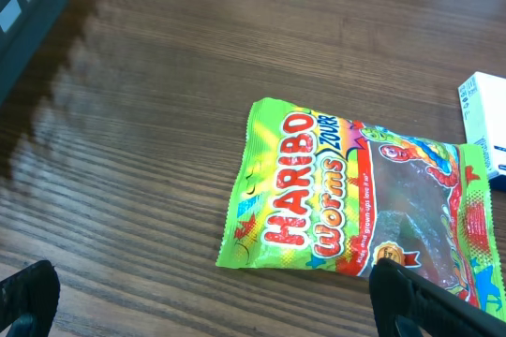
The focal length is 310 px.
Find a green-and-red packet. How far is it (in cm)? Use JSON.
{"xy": [356, 193], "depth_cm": 18.4}
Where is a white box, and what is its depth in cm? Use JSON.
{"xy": [487, 92], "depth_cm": 25.8}
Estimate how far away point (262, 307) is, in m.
0.187
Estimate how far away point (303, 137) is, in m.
0.214
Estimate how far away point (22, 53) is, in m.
0.240
